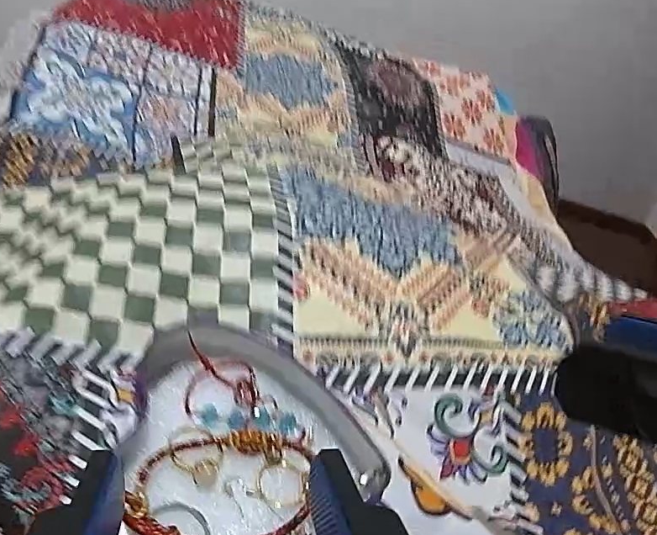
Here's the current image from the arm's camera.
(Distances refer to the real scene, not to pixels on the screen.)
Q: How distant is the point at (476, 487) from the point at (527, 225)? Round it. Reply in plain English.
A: Around 48 cm.
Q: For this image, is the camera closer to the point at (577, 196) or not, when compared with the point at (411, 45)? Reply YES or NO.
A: NO
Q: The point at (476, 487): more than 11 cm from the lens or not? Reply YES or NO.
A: YES
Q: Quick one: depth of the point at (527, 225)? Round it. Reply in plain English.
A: Depth: 63 cm.
